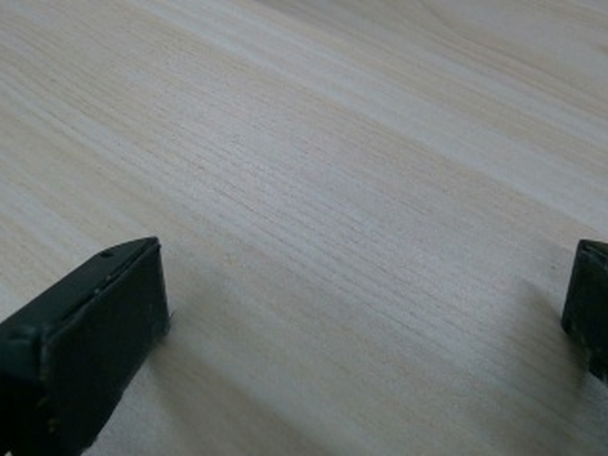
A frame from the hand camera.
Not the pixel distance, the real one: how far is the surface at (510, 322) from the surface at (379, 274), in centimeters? roughly 3.3 centimeters
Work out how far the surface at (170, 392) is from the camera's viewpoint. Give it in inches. That's 3.6 inches.
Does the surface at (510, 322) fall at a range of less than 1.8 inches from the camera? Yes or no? no
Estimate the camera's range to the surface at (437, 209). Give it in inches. Its depth is about 4.3 inches.
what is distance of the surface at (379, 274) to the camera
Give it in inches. It's roughly 4.0 inches from the lens.
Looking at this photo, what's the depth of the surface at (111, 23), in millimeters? It's 149 millimeters away.
